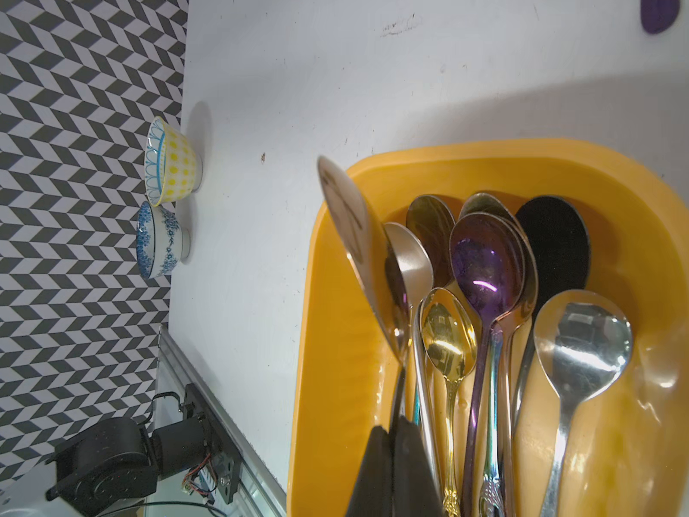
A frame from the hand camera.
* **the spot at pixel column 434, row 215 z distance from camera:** 15 centimeters
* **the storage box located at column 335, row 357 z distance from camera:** 19 centimeters
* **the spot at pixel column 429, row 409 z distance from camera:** 17 centimeters
